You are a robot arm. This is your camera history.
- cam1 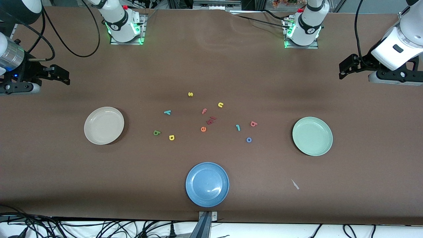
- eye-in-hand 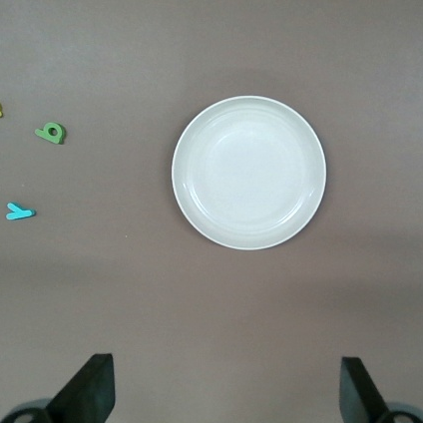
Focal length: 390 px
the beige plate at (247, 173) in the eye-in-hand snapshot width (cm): 20.0
